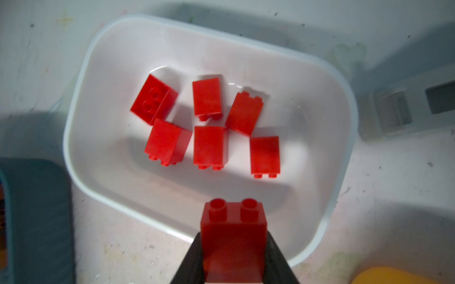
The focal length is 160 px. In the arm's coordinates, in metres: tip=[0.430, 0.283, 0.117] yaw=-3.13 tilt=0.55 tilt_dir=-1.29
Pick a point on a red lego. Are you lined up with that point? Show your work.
Red lego: pixel (152, 105)
Spot straight below the gripper: (229, 239)
Error right in the image: about -0.101 m
Error up in the image: about 0.102 m
Image right, in the arm's axes = (cos(yaw), sin(yaw)) = (cos(-3.13), sin(-3.13)) = (-1.000, -0.012)
Image up, in the arm's axes = (-sin(yaw), cos(yaw)) = (0.012, -1.000)
Move = error right * image right + error up * image up = -0.101 * (-1.000, -0.012) + 0.102 * (0.012, -1.000) = (0.102, -0.101) m
Target = tip + move = (0.430, 0.283) + (0.102, -0.101) = (0.532, 0.182) m
Distance to move = sqrt(0.102^2 + (-0.101)^2) = 0.144 m
Lined up (within 0.02 m)? 0.144 >= 0.02, so no
